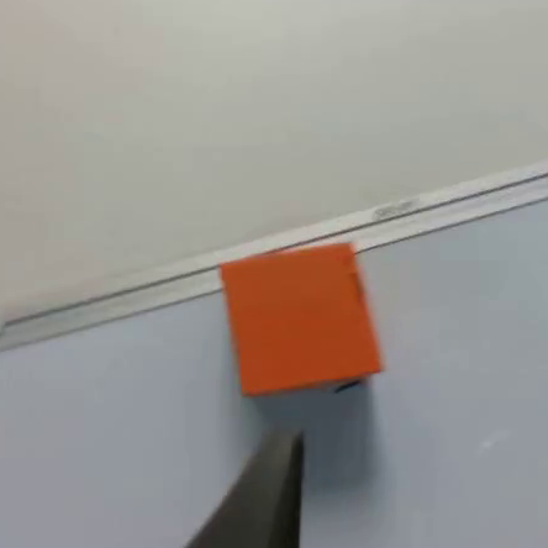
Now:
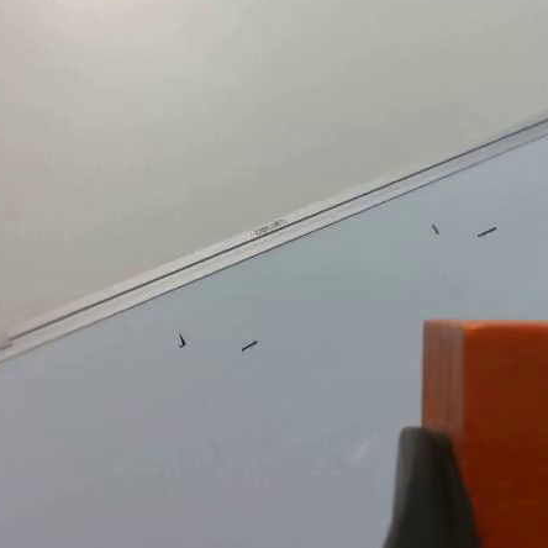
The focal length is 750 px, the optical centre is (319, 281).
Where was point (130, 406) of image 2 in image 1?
[151, 448]
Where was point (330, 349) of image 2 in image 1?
[456, 411]
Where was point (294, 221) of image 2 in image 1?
[431, 206]
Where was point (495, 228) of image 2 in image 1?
out of view
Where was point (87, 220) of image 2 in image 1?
[134, 167]
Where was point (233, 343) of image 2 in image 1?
hidden
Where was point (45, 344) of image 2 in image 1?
[48, 339]
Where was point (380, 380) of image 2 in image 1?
[528, 471]
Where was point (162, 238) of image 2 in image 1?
[235, 207]
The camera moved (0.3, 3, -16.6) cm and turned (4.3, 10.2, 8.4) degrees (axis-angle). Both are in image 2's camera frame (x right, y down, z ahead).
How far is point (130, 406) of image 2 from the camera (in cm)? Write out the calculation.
In image 1: (151, 448)
Lens distortion: small
Corrected for the turn = (151, 448) rotated by (-4.3, -10.2, -8.4) degrees = (32, 554)
Disparity in y = 554 - 406 = 148 px
Pixels from centre = 554 - 281 = 273 px
Depth = (focal length × move down - pixels from centre × move ahead) / disparity = (750 × 3 - 273 × (-16.6)) / 148 = (2250 - (-4531.8)) / 148 = 6781.8 / 148 = 45.8 cm
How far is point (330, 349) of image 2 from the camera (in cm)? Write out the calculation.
In image 1: (456, 411)
Lens distortion: small
Corrected for the turn = (456, 411) rotated by (-4.3, -10.2, -8.4) degrees = (344, 455)
Disparity in y = 455 - 349 = 106 px
Pixels from centre = 455 - 281 = 174 px
Depth = (focal length × move down - pixels from centre × move ahead) / disparity = (750 × 3 - 174 × (-16.6)) / 106 = (2250 - (-2888.4)) / 106 = 5138.4 / 106 = 48.5 cm
